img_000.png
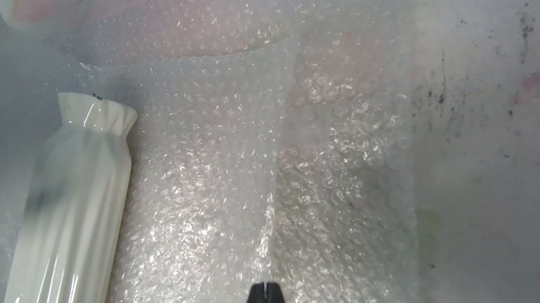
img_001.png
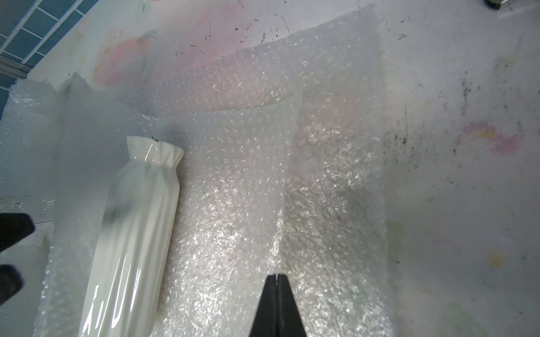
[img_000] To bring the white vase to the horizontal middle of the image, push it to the right.
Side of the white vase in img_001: left.
